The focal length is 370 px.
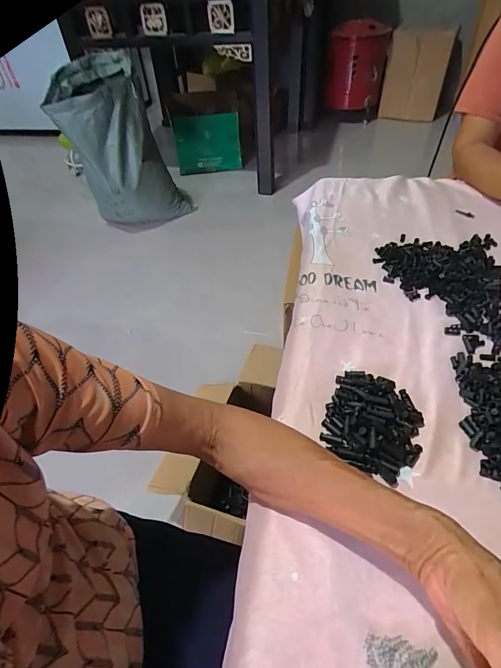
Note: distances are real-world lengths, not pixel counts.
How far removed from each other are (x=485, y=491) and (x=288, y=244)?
5.146 feet

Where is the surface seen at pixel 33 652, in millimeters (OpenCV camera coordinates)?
(-166, 243, 280)

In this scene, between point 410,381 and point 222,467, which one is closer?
point 222,467

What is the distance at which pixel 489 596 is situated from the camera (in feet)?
0.688

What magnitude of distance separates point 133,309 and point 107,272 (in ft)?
0.864

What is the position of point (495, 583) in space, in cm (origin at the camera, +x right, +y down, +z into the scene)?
(14.3, 14.6, 21.4)

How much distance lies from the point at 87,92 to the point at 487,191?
1.302m

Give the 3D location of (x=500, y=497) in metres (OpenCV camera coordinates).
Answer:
(0.236, 0.154, 0.346)

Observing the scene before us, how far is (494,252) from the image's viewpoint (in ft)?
1.983

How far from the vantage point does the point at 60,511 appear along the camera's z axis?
39.6 centimetres

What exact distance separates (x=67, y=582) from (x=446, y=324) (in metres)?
0.518

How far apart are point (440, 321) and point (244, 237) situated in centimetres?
153.2

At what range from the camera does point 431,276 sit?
0.546m

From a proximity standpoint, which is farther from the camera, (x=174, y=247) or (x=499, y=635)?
(x=174, y=247)

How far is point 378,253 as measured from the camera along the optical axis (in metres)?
0.611

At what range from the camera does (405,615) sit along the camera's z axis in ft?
0.953

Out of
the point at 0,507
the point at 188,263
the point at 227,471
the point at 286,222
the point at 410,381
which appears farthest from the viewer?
the point at 188,263

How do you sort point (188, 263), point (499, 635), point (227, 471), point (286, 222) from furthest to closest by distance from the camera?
point (188, 263)
point (286, 222)
point (227, 471)
point (499, 635)

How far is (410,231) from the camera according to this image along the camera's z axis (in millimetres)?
638

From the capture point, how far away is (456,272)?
550 millimetres

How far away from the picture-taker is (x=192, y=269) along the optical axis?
2.058m

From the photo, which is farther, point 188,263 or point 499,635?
point 188,263

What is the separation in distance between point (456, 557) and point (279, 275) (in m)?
1.646
